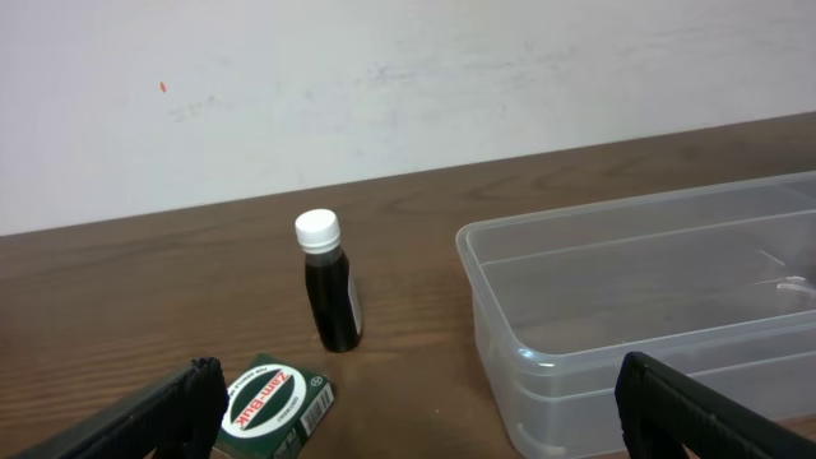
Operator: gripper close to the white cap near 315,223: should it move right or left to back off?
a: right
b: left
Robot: a
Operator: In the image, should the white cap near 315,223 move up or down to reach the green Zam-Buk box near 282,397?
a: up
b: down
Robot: b
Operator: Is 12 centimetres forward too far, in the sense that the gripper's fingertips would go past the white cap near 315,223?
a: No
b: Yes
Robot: a
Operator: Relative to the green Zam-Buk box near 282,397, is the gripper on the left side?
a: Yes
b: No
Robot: b
